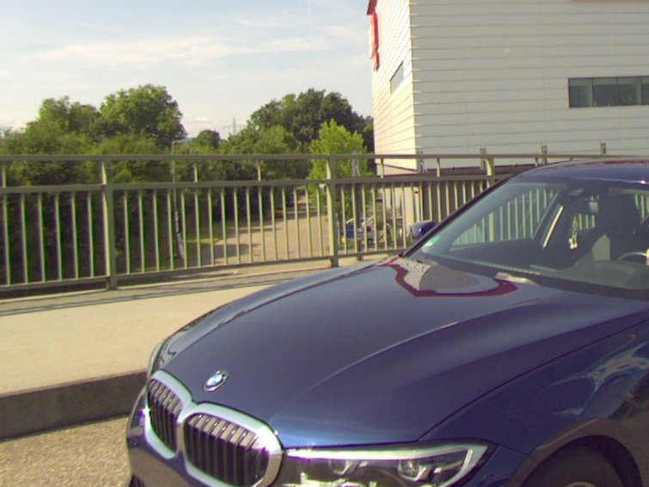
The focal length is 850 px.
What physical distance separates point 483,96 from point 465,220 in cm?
6513

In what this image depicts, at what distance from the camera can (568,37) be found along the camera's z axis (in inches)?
2666

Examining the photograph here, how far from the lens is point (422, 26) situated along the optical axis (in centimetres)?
6634

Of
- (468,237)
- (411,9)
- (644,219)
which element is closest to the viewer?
(468,237)

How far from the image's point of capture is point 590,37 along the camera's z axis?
6789cm

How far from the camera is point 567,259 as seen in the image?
15.9 ft

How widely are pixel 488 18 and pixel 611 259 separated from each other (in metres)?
65.6

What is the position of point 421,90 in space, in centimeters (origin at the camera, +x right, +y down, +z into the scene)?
(789, -1164, 6679)

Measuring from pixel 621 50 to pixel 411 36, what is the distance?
18.0m

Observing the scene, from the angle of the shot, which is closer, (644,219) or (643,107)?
(644,219)

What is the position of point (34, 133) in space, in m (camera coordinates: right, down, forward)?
(-16.91, -6.31, 51.99)

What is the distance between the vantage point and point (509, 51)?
67301mm

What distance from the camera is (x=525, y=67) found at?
221 feet

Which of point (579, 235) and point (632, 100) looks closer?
point (579, 235)

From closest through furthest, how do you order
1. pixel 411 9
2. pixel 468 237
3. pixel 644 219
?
pixel 468 237
pixel 644 219
pixel 411 9

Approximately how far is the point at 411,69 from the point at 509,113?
28.8 ft

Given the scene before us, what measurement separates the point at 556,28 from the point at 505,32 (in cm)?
453

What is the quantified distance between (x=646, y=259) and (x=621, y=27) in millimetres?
69785

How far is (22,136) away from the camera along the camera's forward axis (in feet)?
168

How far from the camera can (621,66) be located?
68387 millimetres

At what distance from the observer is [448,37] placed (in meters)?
66.6

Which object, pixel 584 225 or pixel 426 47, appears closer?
pixel 584 225

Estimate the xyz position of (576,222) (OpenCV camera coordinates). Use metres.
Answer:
(1.43, -0.11, 4.71)
